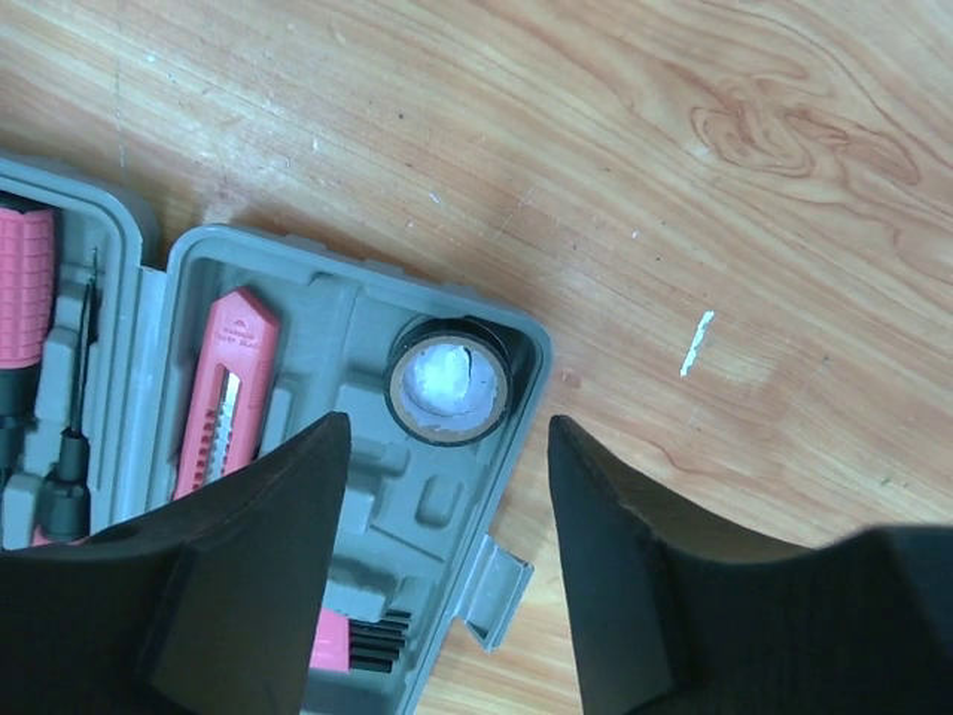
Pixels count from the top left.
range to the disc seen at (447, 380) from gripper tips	2 inches
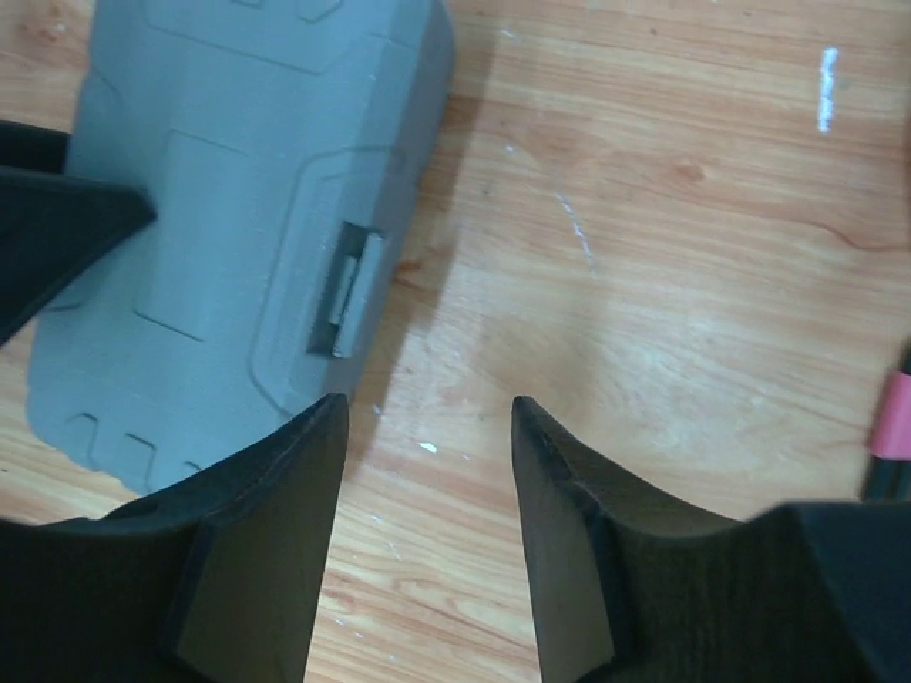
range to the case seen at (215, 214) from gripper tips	4 inches
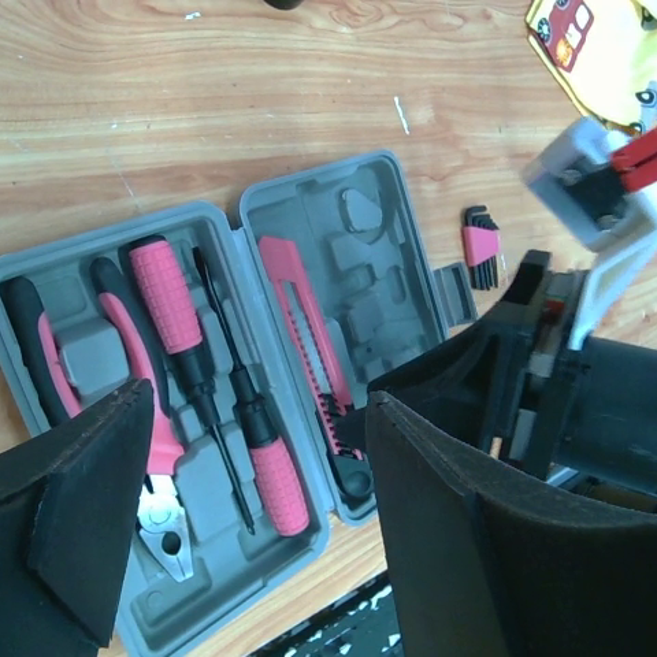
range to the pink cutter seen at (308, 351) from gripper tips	6 inches
